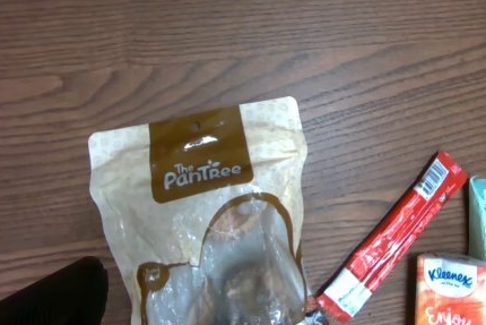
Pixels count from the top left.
> From the camera's view, which side of the brown snack pouch at pixel 196,185 faces away from the orange Kleenex pack at pixel 454,296, right or left, so a sideways reach there won't hit the orange Kleenex pack at pixel 454,296?
left
> If the orange Kleenex pack at pixel 454,296 drifted to the left in the image, would it gain clearance from the brown snack pouch at pixel 196,185?
no
> If this photo were rotated a quarter turn clockwise, which part would the red stick packet at pixel 371,262 end up in, top or bottom?
bottom
